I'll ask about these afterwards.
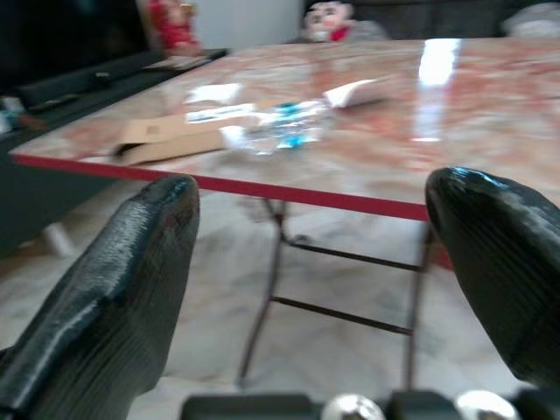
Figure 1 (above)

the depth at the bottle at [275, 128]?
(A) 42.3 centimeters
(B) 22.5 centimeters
(A)

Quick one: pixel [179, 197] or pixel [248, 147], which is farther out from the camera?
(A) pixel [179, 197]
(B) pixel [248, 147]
(B)

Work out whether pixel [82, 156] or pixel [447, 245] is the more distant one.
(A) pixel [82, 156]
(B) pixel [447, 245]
(A)

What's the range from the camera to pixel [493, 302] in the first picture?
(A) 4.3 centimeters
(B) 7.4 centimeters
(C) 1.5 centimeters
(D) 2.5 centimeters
(B)

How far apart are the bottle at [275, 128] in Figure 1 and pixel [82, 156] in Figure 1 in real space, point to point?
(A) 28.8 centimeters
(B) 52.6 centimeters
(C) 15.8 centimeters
(A)

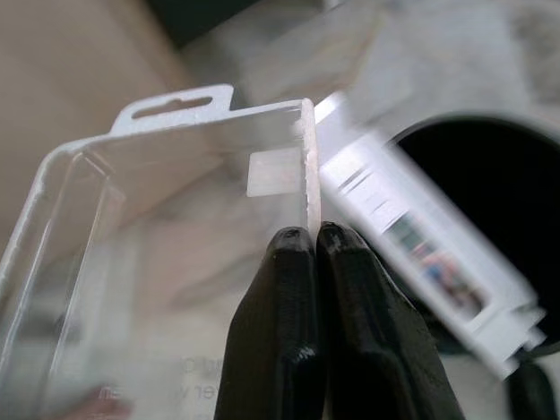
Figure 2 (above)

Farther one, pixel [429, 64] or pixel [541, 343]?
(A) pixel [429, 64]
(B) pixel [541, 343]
(A)

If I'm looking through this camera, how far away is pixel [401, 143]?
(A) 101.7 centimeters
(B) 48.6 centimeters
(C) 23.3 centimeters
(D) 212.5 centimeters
(B)

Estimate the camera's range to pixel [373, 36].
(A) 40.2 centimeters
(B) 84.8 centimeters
(B)

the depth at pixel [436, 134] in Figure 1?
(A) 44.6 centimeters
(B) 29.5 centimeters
(A)

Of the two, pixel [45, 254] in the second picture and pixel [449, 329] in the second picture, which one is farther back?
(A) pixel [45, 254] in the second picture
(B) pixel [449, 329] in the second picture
(B)

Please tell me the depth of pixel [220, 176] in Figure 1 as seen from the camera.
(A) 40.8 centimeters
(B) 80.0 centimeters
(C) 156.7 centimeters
(A)

